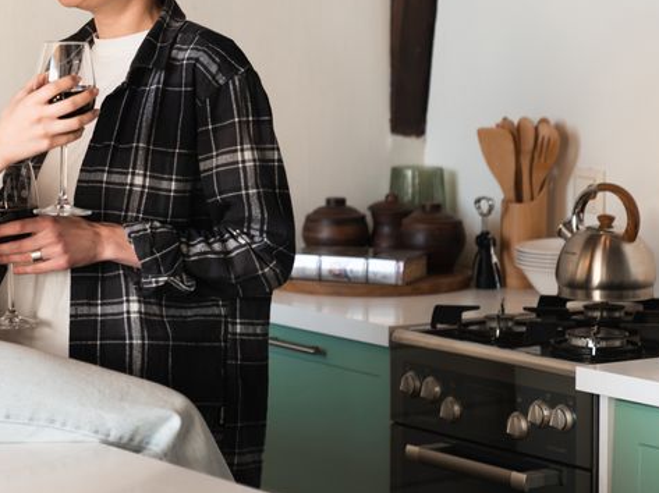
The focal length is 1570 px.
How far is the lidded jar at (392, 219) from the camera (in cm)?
368.2
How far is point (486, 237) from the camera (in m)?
3.57
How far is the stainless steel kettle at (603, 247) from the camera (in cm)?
309.4
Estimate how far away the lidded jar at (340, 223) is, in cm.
364.5
